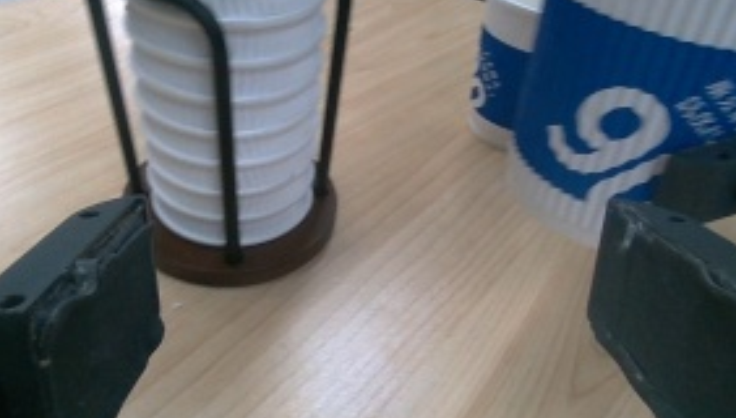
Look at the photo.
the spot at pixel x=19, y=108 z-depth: 34.0 cm
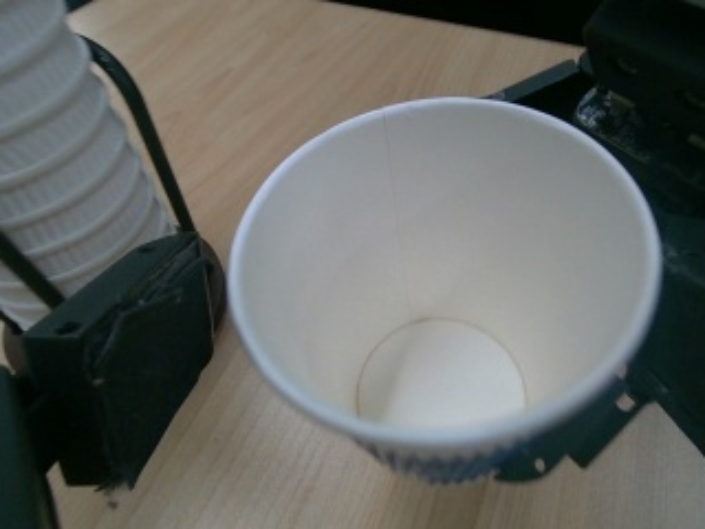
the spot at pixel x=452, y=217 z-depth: 11.2 cm
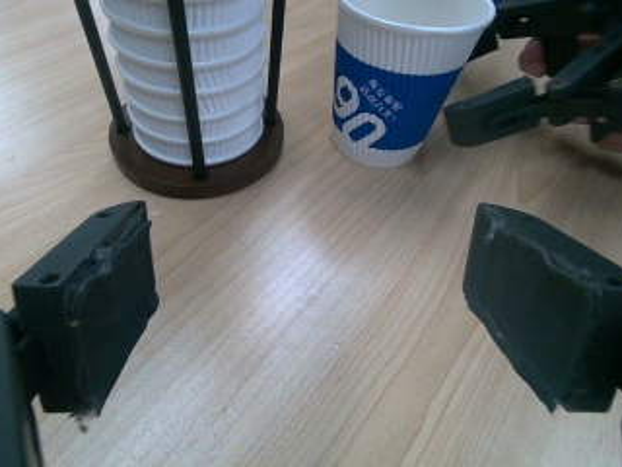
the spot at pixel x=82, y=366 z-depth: 7.2 cm
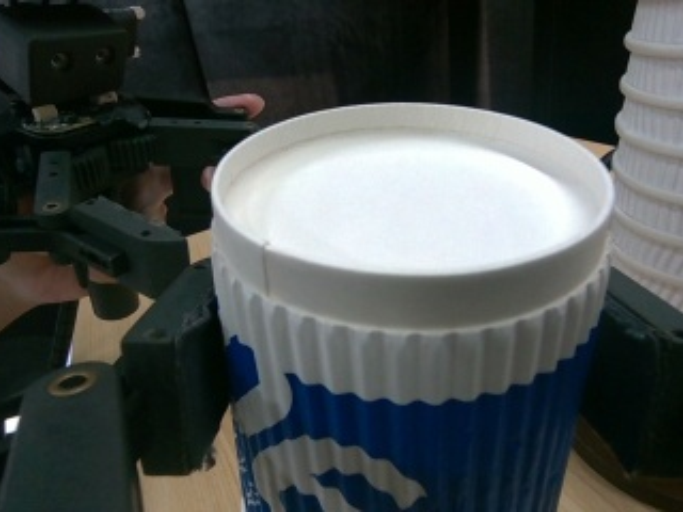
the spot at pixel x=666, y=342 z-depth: 6.5 cm
